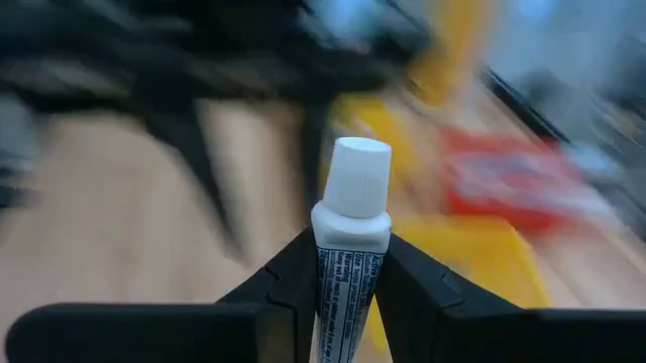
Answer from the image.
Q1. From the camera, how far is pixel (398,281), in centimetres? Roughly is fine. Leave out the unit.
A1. 8

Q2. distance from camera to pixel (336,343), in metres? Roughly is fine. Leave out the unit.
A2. 0.10

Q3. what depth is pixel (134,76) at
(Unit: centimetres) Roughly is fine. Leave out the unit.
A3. 11

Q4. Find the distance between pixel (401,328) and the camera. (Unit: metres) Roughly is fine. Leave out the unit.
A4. 0.08

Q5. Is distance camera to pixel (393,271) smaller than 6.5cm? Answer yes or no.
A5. no

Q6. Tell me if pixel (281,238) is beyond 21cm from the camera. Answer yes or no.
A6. yes

